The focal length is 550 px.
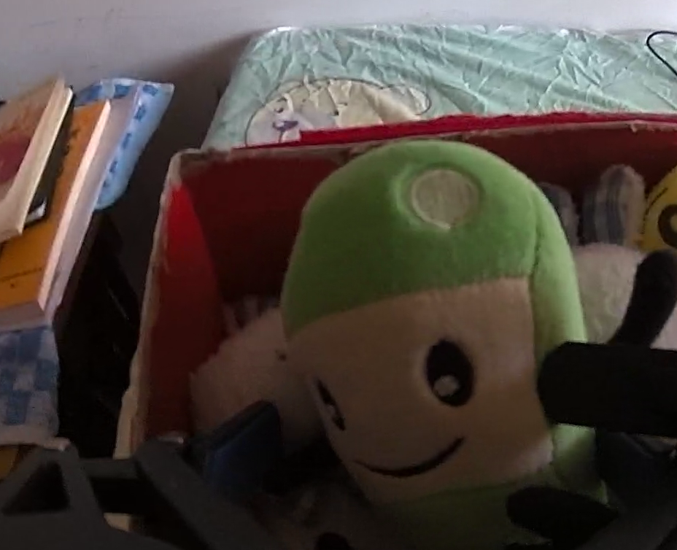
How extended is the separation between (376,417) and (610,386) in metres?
0.045

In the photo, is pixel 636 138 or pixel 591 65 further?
pixel 591 65

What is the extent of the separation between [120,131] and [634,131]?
42.6 cm

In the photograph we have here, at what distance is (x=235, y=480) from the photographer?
113 millimetres

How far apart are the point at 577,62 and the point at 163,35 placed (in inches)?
17.94

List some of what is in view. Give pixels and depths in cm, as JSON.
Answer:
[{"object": "pale green mat", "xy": [491, 72], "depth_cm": 47.1}, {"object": "green plush toy", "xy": [440, 291], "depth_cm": 10.0}, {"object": "red cardboard box", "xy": [184, 247], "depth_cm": 19.3}]

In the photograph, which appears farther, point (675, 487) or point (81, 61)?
point (81, 61)

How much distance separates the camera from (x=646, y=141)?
19.9 centimetres

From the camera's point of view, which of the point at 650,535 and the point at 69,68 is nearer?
the point at 650,535

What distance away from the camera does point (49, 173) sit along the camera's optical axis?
402mm

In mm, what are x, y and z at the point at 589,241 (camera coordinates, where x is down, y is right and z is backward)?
(-14, 100, -201)

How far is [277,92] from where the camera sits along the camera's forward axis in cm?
46.6

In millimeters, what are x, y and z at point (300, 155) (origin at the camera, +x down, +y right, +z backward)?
(-44, -15, -200)

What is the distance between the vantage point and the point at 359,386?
105mm

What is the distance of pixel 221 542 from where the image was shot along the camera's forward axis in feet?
0.221

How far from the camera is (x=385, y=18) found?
1.797ft

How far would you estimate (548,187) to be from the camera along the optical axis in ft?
0.699

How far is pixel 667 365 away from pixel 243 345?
0.392ft
